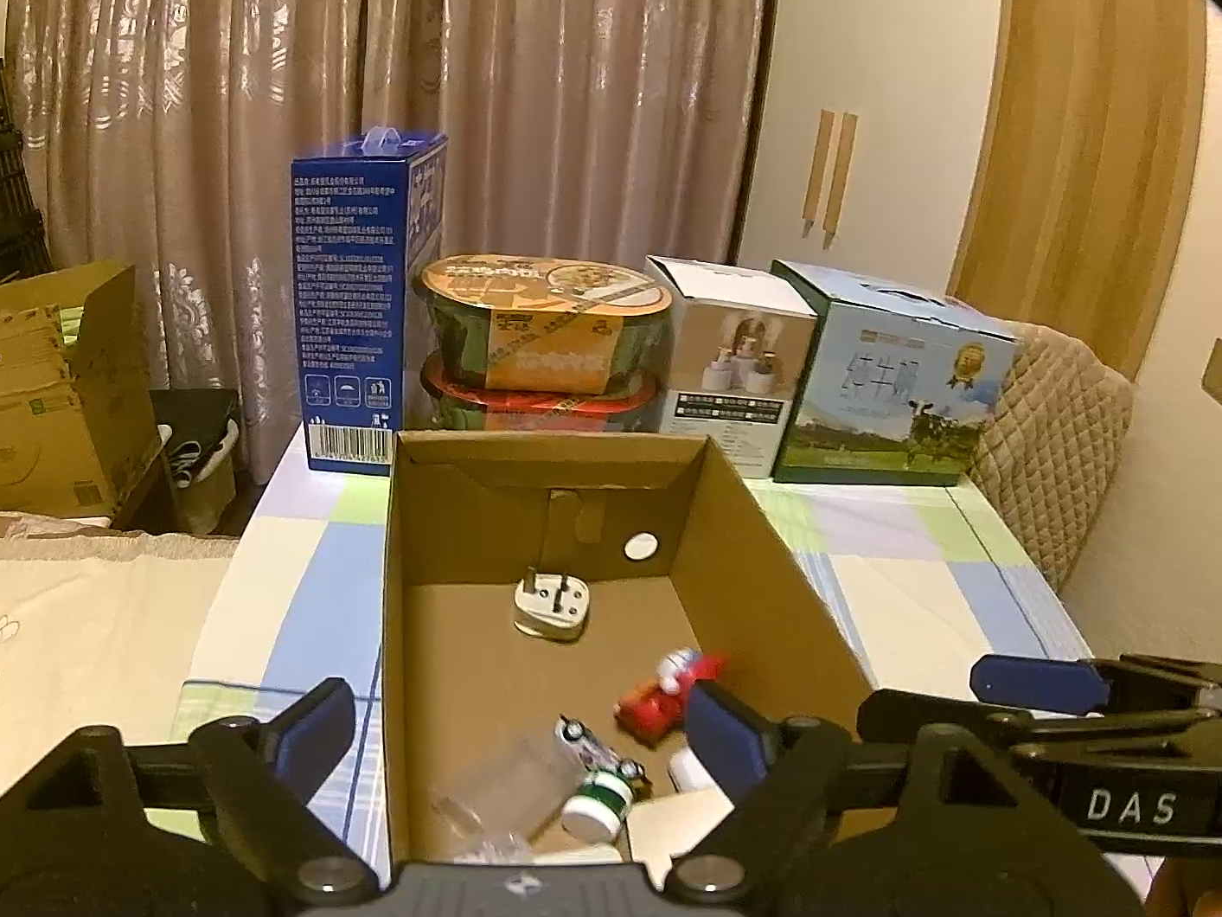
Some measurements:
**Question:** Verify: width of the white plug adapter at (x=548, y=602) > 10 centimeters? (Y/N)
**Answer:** N.

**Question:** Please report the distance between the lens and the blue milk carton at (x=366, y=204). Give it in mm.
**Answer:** 419

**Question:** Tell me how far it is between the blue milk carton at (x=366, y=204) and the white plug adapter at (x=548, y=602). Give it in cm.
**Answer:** 31.6

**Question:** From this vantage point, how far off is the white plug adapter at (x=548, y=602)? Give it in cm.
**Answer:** 44.0

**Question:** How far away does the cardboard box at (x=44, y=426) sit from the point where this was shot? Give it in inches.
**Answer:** 33.3

